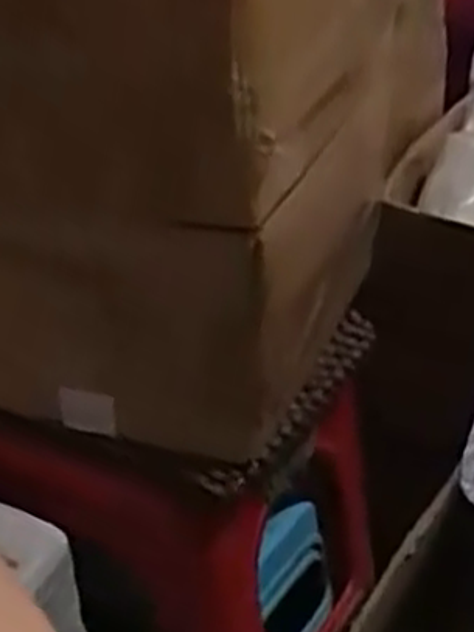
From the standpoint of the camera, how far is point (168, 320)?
77.3 cm

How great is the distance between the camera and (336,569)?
3.649ft

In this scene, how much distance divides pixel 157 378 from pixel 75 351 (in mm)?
71

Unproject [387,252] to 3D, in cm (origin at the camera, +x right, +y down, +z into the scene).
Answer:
(14.3, -5.8, 104.2)

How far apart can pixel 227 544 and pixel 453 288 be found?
0.348 meters

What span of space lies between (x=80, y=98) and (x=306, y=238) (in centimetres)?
40.8

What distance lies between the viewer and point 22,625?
0.377m

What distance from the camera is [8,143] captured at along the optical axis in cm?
78.3

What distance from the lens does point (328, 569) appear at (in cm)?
110.3

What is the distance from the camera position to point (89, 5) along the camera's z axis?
697 mm

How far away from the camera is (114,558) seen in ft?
3.026

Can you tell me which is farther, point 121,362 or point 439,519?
point 439,519

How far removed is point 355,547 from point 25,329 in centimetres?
45.9

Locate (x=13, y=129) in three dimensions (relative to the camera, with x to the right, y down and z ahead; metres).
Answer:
(-0.158, -0.129, 0.777)

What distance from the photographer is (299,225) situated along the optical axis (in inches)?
43.08

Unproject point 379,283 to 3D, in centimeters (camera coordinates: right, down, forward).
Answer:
(14.0, -3.0, 106.6)

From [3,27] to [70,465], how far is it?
1.129 ft

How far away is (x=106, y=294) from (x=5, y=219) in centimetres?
9.6

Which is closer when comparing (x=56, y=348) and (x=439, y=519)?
(x=56, y=348)

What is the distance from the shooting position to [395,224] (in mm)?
1020
